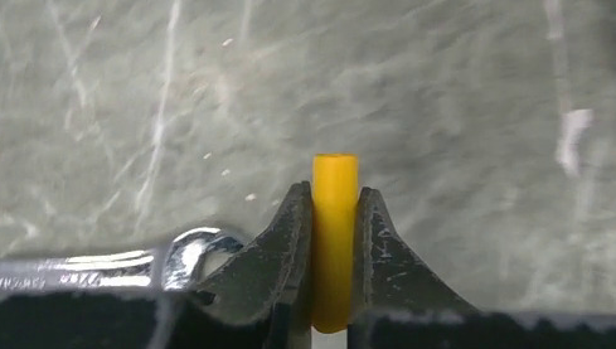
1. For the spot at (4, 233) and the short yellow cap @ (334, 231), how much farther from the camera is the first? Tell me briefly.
By about 124 mm.
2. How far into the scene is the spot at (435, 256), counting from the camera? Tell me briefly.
I'd say 251 mm.
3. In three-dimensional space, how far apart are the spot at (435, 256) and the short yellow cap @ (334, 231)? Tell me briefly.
139 mm or so.
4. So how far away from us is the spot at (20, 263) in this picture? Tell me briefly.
Roughly 247 mm.
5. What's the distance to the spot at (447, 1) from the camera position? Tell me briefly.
Looks like 234 mm.
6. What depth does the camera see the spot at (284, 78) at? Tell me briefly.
About 239 mm.
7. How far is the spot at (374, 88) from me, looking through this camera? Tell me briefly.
Looks like 240 mm.
